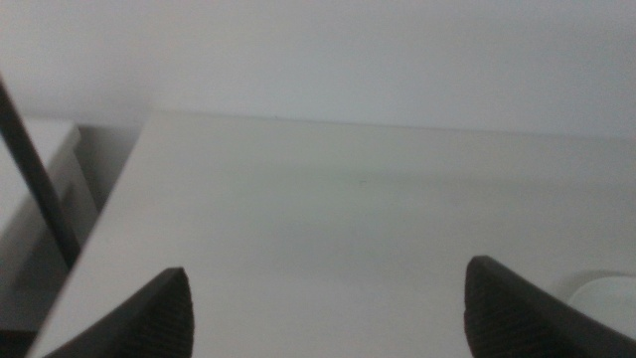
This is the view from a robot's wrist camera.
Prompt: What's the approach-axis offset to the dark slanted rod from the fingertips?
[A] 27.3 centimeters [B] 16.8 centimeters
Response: A

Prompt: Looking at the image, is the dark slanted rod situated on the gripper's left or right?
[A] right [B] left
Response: B

